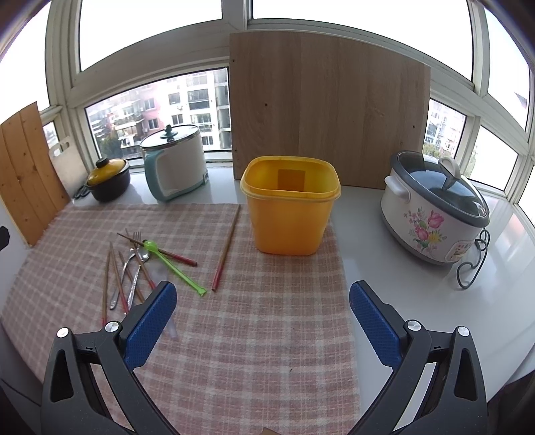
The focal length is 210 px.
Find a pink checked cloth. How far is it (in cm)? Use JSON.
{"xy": [262, 351], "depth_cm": 23.9}
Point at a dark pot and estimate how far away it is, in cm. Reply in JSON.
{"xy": [110, 189], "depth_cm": 48.8}
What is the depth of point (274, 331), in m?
0.26
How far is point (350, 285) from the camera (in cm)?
31.4
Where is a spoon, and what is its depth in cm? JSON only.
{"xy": [149, 245], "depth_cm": 35.5}
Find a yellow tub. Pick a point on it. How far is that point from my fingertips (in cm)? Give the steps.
Where the fingertips would meet: pixel (265, 279), depth ≈ 12.9 cm
Yellow tub: pixel (290, 194), depth ≈ 26.2 cm
Ahead = object depth − fingertip depth = 26.2 − 12.9 = 13.3 cm
Right of the fingertips ≈ 3.3 cm
Down from the fingertips ≈ -7.3 cm
Straight-line distance = √(ahead² + right² + down²) = √(13.3² + 3.3² + (-7.3)²) = 15.5 cm
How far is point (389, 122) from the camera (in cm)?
42.2
